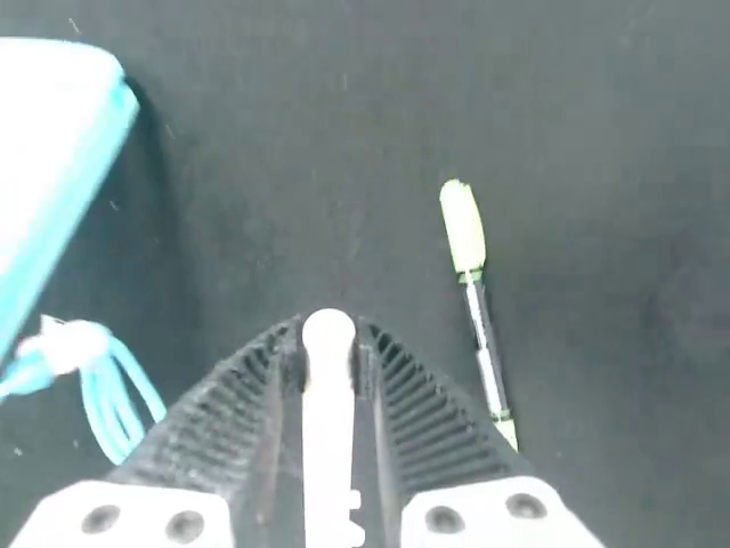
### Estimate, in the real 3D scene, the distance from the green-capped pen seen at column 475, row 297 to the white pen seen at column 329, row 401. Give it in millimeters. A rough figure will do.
132 mm

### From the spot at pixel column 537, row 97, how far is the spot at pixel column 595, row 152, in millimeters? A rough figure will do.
39 mm

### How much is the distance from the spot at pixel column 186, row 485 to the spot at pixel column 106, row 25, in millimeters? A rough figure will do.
254 mm

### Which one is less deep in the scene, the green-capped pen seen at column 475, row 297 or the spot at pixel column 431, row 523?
the spot at pixel column 431, row 523

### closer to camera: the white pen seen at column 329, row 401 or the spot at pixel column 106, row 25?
the white pen seen at column 329, row 401

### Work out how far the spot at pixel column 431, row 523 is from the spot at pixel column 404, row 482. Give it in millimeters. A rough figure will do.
9 mm

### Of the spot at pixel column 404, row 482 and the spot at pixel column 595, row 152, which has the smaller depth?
the spot at pixel column 404, row 482

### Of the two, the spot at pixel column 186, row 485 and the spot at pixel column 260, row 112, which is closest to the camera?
the spot at pixel column 186, row 485

